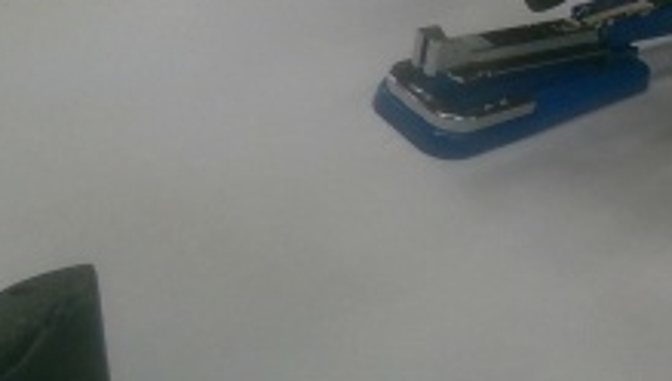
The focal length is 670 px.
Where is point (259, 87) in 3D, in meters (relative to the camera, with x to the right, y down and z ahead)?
(-0.035, -0.046, 0.308)

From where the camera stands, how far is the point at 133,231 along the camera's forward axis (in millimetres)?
227

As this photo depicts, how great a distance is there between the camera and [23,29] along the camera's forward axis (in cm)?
33.7

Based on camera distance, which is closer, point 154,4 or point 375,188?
point 375,188

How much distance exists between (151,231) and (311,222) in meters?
0.055

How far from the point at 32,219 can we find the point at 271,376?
106mm

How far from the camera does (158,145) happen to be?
0.878 ft

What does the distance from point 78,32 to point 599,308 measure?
10.80 inches

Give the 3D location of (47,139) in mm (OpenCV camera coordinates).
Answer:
(-114, -20, 267)

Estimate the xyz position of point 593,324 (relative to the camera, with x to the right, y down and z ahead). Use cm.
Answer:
(8.1, 4.2, 20.5)

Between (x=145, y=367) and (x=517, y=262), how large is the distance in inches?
4.92

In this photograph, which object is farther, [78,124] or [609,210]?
[78,124]

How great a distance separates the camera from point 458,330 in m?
0.200

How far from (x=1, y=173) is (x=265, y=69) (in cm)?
12.7

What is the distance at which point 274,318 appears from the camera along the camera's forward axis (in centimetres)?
20.0

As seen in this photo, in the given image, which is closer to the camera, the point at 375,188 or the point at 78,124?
the point at 375,188

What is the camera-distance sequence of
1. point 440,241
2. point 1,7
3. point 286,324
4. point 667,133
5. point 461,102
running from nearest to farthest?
point 286,324 → point 440,241 → point 461,102 → point 667,133 → point 1,7

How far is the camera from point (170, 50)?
0.330 m

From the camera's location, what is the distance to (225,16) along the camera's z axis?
362 mm

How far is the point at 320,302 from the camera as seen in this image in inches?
8.12

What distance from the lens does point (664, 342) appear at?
0.658 ft

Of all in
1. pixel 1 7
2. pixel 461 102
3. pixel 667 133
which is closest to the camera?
pixel 461 102

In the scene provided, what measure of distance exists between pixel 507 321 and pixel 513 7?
0.797ft
